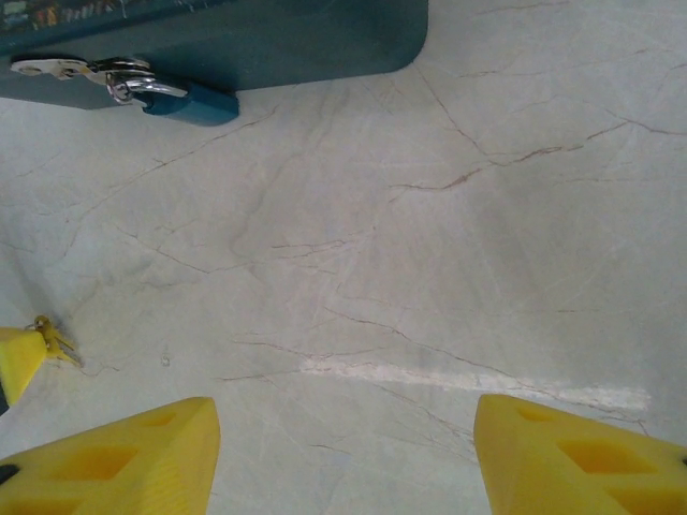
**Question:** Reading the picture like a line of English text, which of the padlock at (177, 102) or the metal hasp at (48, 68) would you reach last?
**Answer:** The padlock

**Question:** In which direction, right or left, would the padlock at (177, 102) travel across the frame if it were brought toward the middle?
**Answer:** Right

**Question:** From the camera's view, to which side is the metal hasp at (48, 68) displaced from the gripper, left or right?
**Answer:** Left

